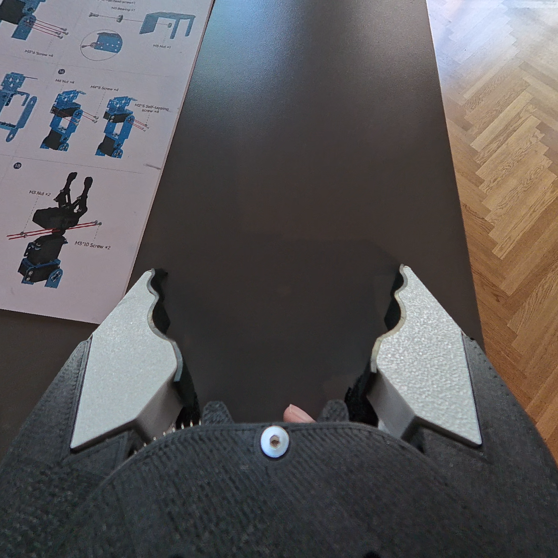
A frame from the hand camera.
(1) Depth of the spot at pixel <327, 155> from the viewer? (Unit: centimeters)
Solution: 16.3 cm
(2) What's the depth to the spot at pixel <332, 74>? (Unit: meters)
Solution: 0.179 m
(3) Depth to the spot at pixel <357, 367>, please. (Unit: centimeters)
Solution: 13.1 cm
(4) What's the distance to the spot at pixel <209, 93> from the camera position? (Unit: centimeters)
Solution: 17.5 cm
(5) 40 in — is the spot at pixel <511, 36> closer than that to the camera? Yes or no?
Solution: no
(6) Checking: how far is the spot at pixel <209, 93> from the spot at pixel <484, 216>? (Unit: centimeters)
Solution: 164.7 cm
